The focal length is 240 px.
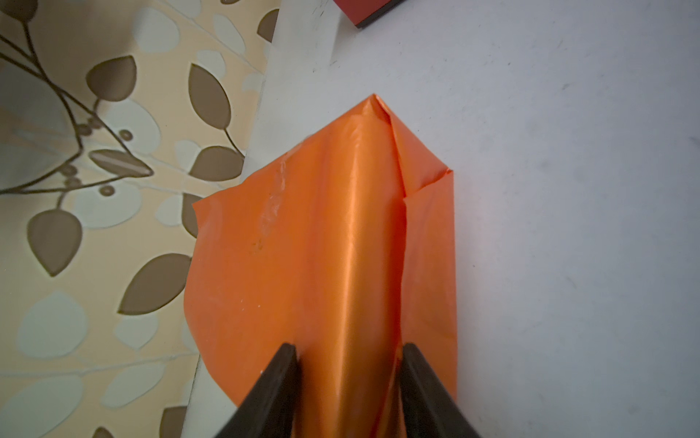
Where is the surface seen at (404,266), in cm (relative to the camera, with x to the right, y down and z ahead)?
(2.4, 1.9, 10.4)

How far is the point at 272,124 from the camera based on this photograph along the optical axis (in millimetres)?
431

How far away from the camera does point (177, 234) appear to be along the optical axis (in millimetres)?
442

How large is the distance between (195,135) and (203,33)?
188mm

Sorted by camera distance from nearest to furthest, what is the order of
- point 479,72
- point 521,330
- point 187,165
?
1. point 521,330
2. point 479,72
3. point 187,165

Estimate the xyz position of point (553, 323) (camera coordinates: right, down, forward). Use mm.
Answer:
(84, 41, 101)

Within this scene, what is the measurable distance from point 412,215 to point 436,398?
0.065 metres

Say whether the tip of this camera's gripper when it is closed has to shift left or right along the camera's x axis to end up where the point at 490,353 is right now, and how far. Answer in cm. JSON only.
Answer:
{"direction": "right", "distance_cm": 6.7}

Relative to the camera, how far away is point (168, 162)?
0.435m

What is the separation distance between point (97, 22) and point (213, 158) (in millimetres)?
236

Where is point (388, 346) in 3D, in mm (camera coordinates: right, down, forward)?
(14, 43, 89)

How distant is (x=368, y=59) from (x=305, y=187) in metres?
0.188

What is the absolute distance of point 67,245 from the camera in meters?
0.357

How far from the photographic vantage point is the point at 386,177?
103mm

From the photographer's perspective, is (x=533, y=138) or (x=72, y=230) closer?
(x=533, y=138)

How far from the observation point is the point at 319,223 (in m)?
0.104

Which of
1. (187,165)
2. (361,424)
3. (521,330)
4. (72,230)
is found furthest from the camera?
(187,165)

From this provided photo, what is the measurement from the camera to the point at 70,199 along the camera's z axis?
35.8 cm

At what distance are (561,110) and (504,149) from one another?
0.088ft

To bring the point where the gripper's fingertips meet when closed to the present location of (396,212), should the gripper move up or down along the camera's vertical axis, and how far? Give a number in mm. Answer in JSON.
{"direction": "up", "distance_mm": 53}

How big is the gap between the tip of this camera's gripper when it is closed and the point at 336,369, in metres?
0.015

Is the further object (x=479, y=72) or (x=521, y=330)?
(x=479, y=72)

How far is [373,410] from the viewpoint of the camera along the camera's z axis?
7.8cm

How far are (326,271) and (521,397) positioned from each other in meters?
0.097

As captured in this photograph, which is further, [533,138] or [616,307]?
[533,138]

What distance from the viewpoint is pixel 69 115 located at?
1.174 feet

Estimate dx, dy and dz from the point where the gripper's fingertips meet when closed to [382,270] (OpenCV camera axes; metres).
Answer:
(0.014, -0.032, 0.001)
